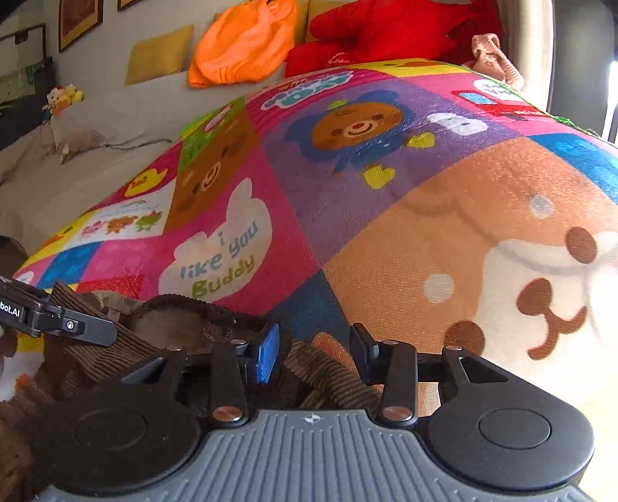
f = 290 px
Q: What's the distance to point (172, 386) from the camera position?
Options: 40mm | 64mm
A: 64mm
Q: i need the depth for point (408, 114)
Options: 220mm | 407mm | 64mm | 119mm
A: 220mm
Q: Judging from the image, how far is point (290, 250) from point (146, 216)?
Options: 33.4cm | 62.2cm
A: 33.4cm
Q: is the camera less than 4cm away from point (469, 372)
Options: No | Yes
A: No
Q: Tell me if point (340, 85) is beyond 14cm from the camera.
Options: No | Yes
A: Yes
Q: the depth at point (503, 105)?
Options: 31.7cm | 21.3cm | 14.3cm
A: 21.3cm
